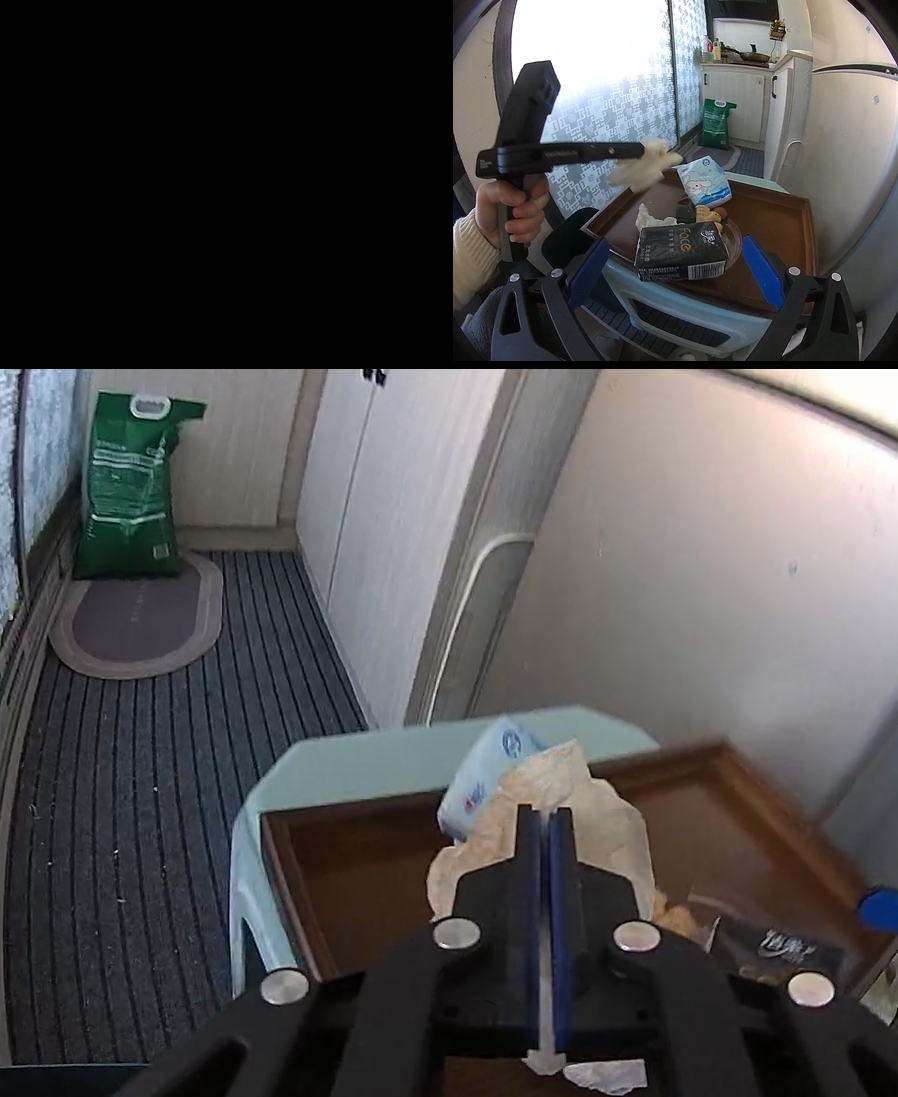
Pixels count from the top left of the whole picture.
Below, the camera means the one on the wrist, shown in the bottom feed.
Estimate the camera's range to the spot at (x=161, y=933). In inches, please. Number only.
23.0
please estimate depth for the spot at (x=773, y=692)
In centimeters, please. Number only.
33.9
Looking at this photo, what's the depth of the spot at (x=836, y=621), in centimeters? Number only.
28.8
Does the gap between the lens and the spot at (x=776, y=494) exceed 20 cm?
Yes
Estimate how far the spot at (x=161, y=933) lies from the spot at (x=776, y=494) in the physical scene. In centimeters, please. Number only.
74.7
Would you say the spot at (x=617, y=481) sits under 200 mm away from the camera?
No
